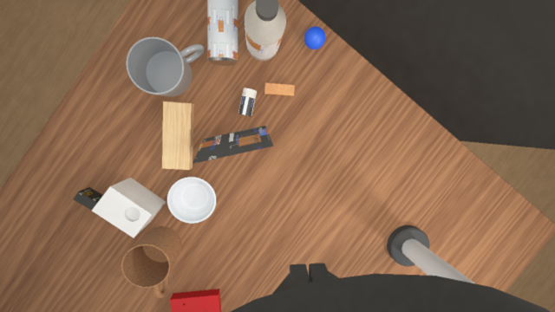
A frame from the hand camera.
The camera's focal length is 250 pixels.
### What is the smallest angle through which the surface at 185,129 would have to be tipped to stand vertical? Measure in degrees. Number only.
89

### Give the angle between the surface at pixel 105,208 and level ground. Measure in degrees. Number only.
0

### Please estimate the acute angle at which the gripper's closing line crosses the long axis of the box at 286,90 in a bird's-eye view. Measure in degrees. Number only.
6

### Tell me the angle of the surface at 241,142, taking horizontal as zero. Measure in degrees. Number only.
76

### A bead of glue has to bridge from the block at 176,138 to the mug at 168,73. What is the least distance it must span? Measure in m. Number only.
0.010

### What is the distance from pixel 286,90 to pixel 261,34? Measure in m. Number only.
0.139

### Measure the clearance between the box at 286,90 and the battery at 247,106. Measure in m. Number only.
0.015

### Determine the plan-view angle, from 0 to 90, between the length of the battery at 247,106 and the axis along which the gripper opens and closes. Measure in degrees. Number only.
75

